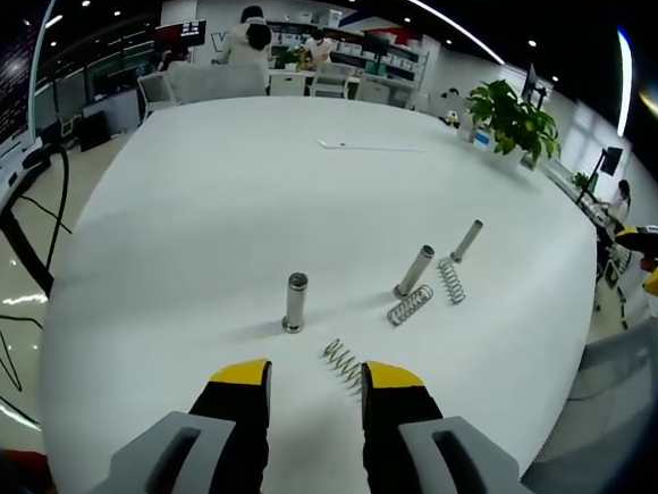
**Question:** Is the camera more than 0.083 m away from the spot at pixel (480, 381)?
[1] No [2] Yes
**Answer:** 2

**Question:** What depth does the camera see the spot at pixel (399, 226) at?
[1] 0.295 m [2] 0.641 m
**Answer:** 1

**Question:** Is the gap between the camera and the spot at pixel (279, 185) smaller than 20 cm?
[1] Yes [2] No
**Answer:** 2

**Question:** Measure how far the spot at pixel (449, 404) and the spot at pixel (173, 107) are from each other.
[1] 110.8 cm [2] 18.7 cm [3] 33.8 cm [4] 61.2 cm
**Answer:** 1

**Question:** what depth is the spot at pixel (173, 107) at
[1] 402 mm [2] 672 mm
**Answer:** 2

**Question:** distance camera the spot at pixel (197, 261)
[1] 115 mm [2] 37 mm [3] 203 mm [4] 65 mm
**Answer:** 3

